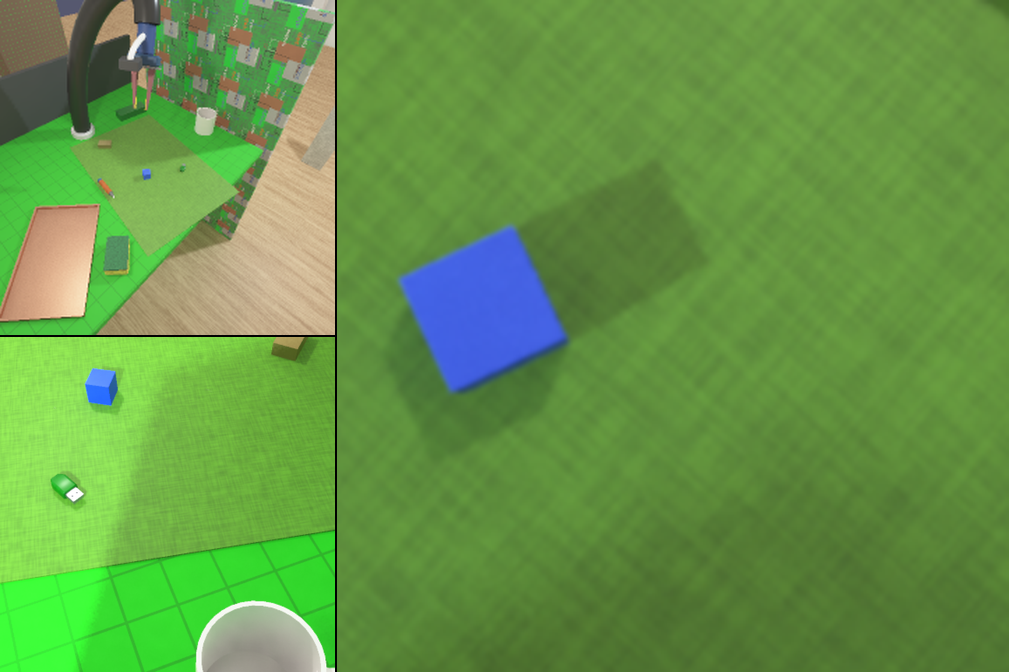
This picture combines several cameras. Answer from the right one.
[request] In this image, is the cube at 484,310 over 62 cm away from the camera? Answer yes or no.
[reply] no
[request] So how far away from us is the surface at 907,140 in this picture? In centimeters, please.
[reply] Somewhere near 36.5 cm.
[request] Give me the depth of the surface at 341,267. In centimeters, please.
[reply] I'd estimate 36.1 cm.
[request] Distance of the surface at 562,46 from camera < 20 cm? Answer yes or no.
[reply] no
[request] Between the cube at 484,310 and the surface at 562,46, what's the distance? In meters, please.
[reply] ~0.066 m
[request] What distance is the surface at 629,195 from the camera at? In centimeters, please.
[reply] Roughly 36.3 cm from the viewpoint.
